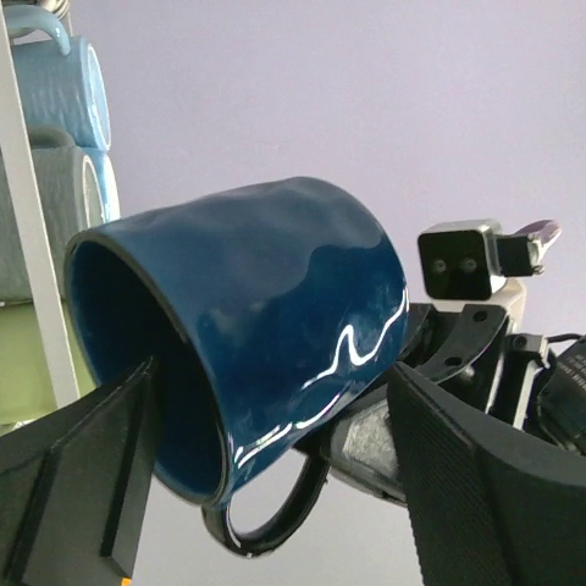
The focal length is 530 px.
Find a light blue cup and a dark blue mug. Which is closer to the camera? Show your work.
Light blue cup: pixel (54, 64), depth ≈ 41.6 cm
Dark blue mug: pixel (242, 283), depth ≈ 13.0 cm
Comparison: 13.0 < 41.6
Answer: dark blue mug
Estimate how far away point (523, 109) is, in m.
0.77
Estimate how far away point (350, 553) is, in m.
0.78
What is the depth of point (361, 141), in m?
0.73
